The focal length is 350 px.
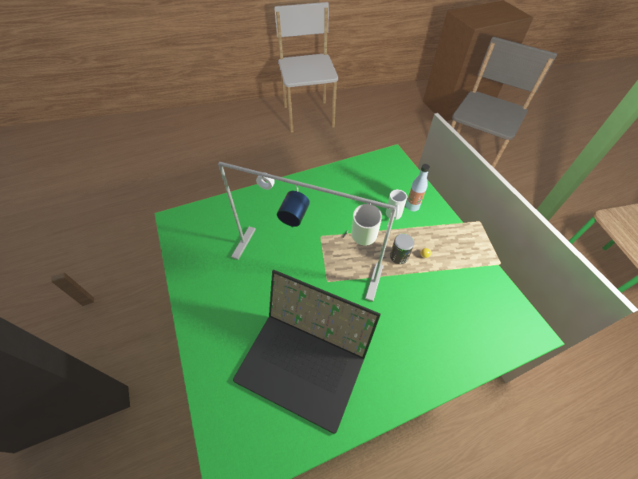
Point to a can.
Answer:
[402, 248]

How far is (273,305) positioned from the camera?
117.2 centimetres

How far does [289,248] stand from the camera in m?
1.40

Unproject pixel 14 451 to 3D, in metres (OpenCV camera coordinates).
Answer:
(-1.453, 1.011, 1.657)

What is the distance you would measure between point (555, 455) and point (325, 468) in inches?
43.69

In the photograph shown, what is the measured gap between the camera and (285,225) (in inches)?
57.70

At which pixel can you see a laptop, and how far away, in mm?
(309, 351), 1143 mm

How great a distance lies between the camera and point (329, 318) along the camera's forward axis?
109.4 centimetres

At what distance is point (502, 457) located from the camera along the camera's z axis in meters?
1.67

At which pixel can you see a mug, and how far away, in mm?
[293, 206], 1015 mm

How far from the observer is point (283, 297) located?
112.9 centimetres

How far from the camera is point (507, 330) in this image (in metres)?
1.20

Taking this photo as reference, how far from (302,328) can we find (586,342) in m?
1.82

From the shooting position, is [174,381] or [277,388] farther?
[174,381]

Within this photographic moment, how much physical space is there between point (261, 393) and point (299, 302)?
0.979 ft

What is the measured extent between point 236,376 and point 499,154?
232.6 cm

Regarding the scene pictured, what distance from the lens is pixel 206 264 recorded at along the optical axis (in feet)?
4.44

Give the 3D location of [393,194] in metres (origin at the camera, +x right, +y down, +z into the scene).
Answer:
(0.311, -0.188, 1.450)

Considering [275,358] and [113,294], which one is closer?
[275,358]

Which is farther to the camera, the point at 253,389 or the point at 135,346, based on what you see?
the point at 135,346
